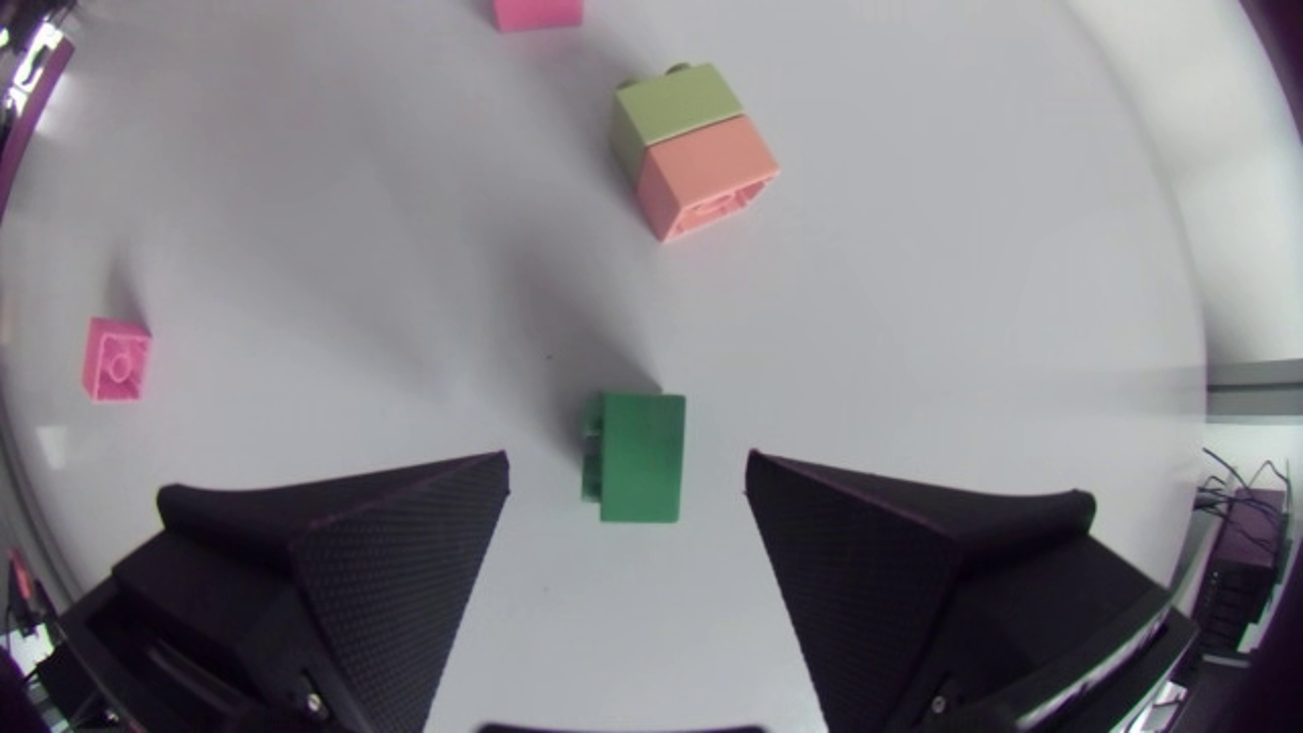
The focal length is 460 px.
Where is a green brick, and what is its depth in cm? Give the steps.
Position in the image: (642, 459)
Opposite edges: (634, 393), (634, 522)
Size in the image = 522 - 393 = 129 px
True size ≈ 3.1 cm
Distance = focal length * true size / size in the image = 460 * 3.1 / 129 = 11.1 cm
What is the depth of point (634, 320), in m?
0.139
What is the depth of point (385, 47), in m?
0.136
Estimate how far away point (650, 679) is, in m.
0.131
